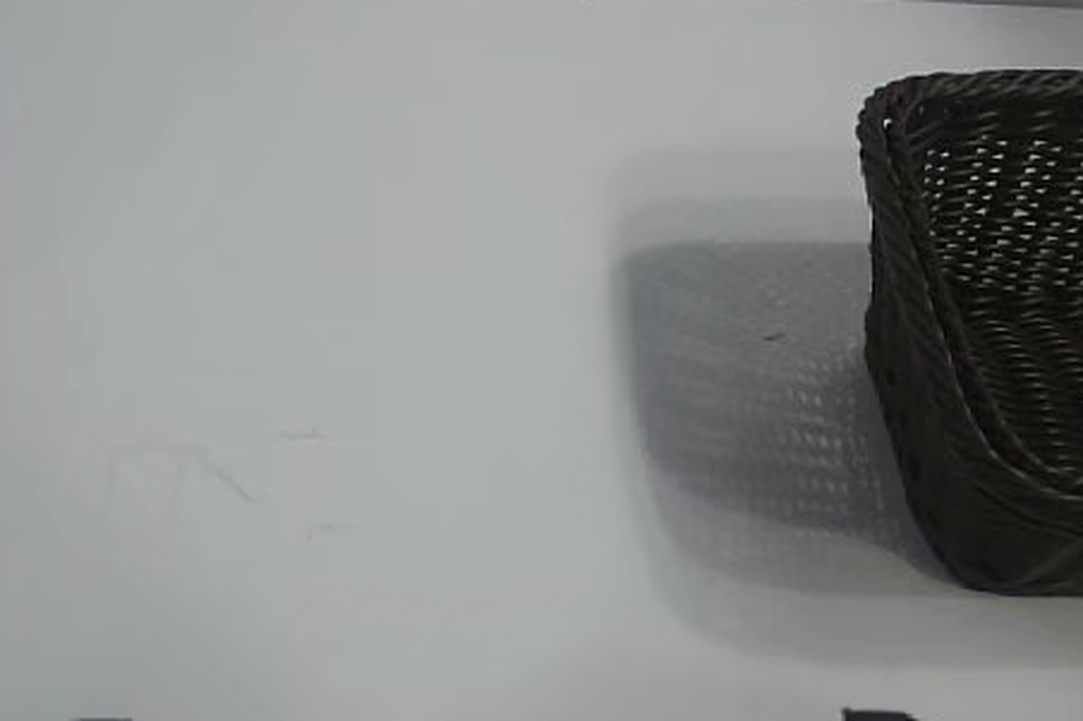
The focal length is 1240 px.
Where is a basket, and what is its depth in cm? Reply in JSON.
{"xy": [1062, 307], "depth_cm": 50.4}
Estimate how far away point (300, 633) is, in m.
0.403
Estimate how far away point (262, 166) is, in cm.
55.5
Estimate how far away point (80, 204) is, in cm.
53.1
